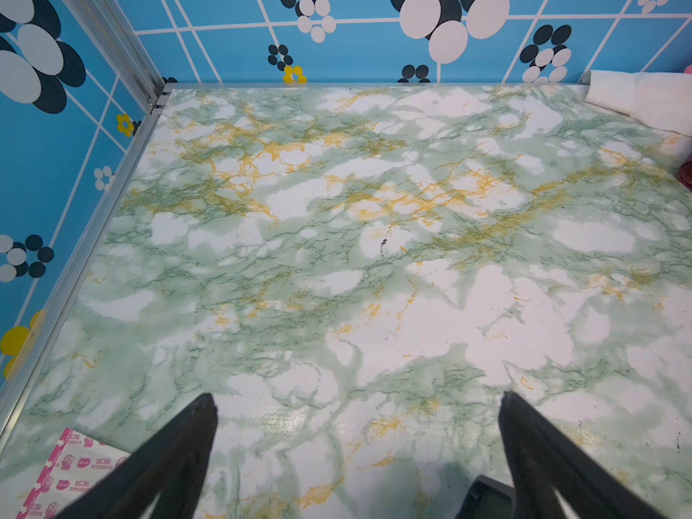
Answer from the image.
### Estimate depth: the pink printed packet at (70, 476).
244 mm, roughly.

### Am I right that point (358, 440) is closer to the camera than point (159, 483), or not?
No

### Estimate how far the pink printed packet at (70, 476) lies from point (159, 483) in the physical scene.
Roughly 260 mm in a straight line.

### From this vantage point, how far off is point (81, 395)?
270 mm or so.

